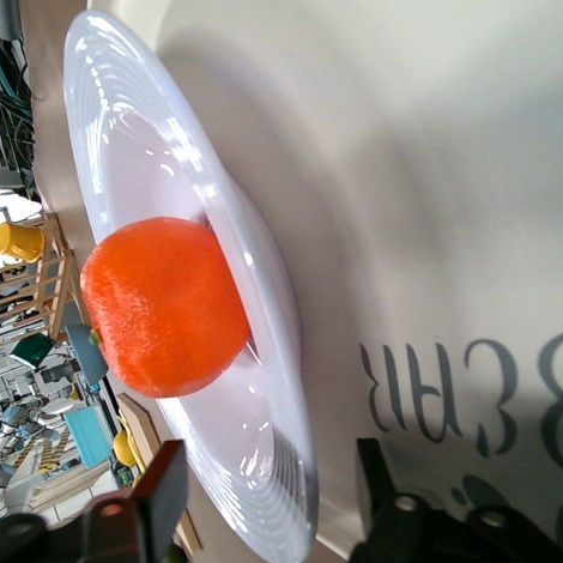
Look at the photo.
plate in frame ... Yes.
